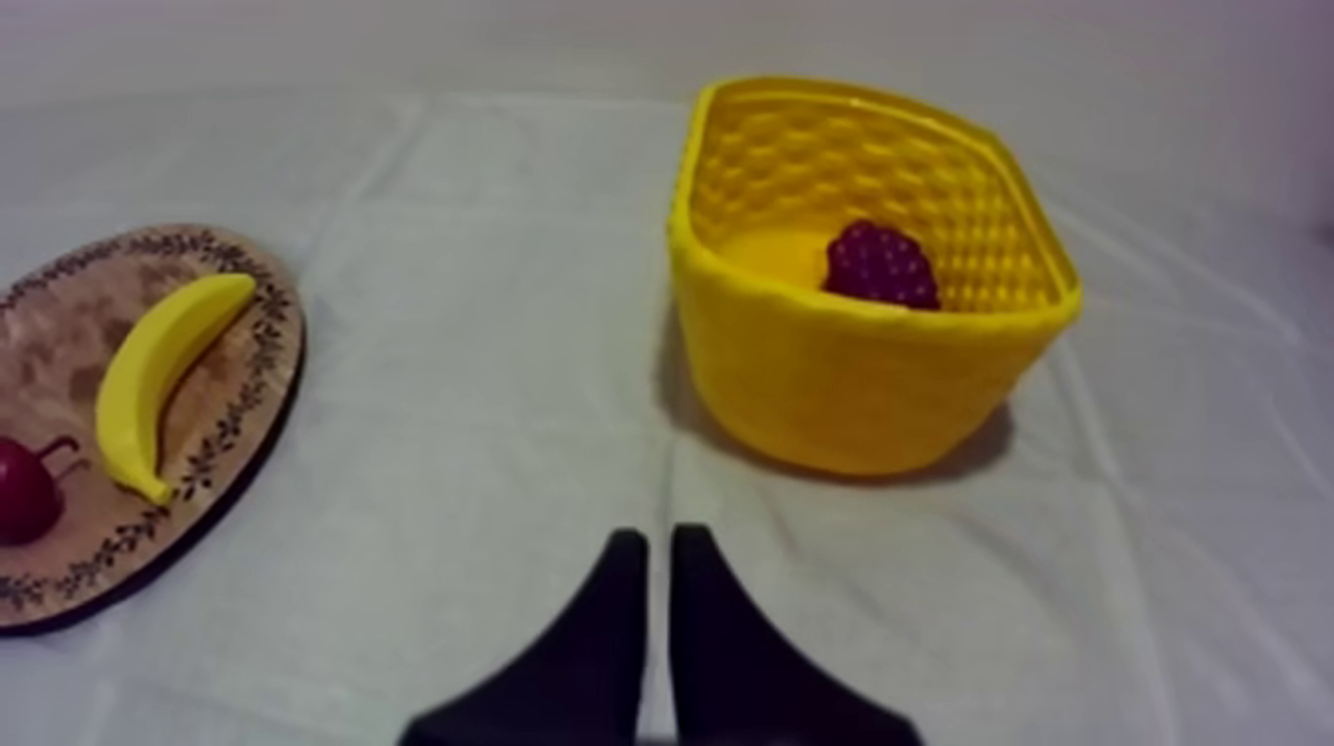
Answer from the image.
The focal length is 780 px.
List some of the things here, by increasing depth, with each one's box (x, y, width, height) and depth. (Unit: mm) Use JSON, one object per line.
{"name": "yellow banana", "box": [95, 274, 161, 232], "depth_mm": 326}
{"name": "brown plate", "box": [0, 224, 304, 411], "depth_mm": 369}
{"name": "purple berry", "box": [824, 220, 117, 90], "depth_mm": 389}
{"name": "yellow basket", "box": [669, 77, 413, 397], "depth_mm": 450}

